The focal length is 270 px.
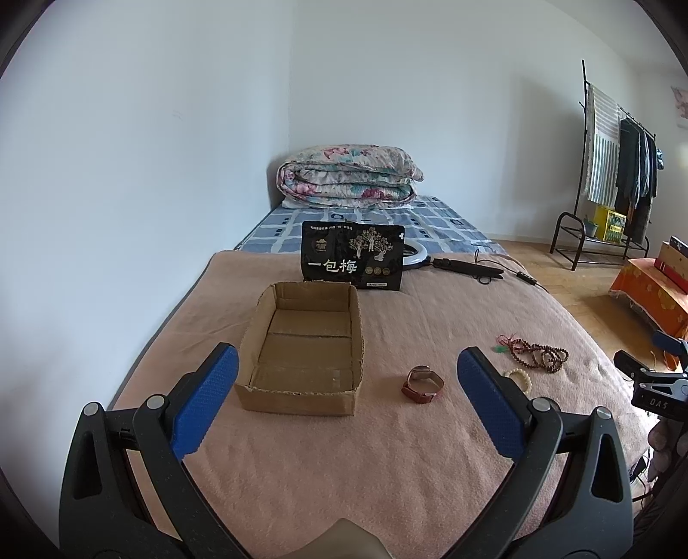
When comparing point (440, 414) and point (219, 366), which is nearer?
point (219, 366)

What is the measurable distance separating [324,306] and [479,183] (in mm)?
1763

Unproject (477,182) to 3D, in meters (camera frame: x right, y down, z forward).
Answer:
(0.995, -0.663, 1.741)

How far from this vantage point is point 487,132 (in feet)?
5.10

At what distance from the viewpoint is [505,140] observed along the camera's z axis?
1.57 m

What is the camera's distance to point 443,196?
1.80 meters

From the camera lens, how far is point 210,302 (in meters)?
0.55

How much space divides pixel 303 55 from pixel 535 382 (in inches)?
79.12

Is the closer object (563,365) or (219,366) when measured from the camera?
(219,366)

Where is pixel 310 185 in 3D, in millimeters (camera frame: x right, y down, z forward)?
(-171, -431, 1282)

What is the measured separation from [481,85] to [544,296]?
5.544 feet

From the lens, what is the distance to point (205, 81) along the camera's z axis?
52.2cm

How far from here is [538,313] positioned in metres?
0.52

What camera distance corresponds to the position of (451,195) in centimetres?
179.4

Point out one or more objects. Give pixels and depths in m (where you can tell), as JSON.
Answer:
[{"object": "folded quilt", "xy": [348, 178], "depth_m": 1.291}, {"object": "brown bead string", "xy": [537, 354]}, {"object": "red-strapped watch", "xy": [423, 382], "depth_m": 0.373}, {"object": "black snack bag", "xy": [352, 260], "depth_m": 0.610}]

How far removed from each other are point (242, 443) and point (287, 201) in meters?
1.21

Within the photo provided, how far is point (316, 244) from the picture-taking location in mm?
609

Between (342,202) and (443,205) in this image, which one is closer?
(342,202)
